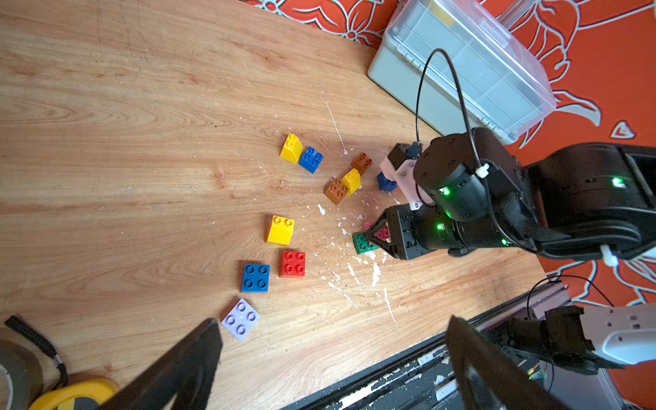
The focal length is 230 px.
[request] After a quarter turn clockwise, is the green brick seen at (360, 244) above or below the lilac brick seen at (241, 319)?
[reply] below
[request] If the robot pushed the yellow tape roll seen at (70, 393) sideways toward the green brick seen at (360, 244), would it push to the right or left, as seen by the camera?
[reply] right
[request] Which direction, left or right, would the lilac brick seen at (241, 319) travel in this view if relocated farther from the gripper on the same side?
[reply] left
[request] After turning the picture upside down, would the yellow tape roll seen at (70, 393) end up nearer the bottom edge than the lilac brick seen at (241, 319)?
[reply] no
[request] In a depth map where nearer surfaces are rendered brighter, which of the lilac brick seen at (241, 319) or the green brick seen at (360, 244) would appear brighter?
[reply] the lilac brick
